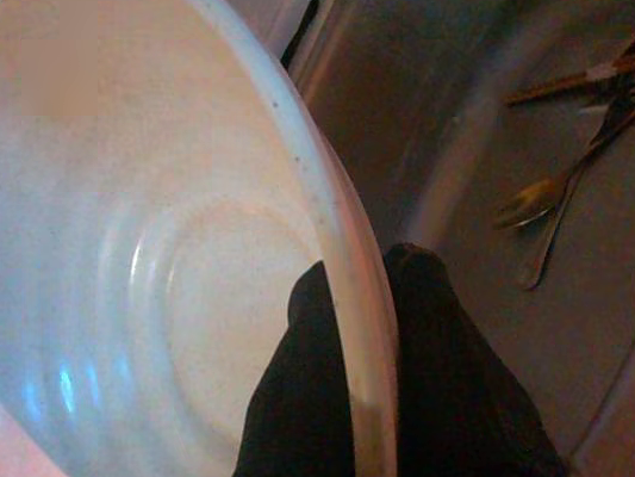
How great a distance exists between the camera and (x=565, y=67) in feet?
1.438

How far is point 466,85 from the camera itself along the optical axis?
497 mm

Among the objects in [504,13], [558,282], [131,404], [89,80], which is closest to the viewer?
[89,80]

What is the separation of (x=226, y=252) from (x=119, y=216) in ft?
0.140

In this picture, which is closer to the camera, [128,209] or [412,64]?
[128,209]

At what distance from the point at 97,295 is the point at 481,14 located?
453 mm

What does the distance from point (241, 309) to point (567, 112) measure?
0.387 metres

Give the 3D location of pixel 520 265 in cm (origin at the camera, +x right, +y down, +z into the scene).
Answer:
(16.4, 2.3, 38.9)

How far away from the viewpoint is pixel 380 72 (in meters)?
0.473

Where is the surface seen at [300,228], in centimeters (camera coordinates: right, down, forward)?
(-0.4, -0.2, 11.4)

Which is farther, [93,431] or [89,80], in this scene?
[93,431]

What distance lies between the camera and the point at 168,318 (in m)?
0.156

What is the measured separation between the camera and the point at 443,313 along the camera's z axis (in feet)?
0.229

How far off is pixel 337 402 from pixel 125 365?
4.78 inches

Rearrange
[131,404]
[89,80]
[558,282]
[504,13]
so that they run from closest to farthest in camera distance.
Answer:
[89,80] → [131,404] → [558,282] → [504,13]

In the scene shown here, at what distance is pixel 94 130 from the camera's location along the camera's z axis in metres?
0.142

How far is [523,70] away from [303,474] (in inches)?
19.97

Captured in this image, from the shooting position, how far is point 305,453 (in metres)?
0.055

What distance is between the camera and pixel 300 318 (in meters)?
0.071

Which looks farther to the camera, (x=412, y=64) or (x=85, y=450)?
(x=412, y=64)

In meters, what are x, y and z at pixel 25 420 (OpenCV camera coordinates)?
(-0.097, 0.061, 0.161)

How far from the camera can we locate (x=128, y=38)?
0.365 feet
